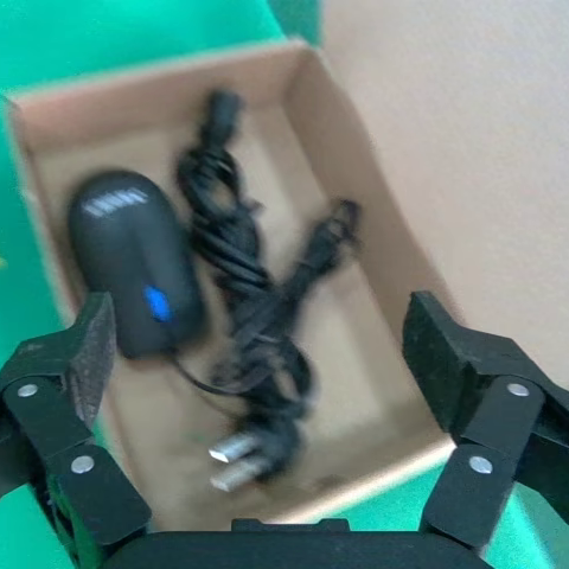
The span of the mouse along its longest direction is 11 centimetres.
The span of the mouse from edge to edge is 6 centimetres.
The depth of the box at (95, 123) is 32 centimetres.
